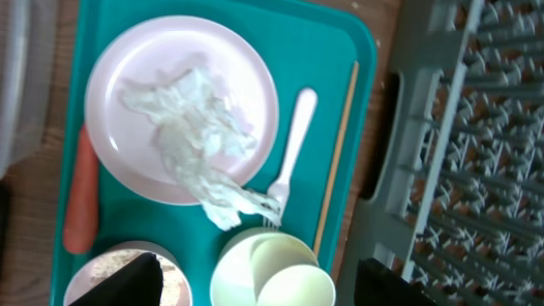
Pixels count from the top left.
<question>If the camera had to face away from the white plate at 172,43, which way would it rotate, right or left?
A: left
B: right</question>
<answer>B</answer>
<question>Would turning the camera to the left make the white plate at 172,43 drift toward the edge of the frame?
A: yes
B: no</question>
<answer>B</answer>
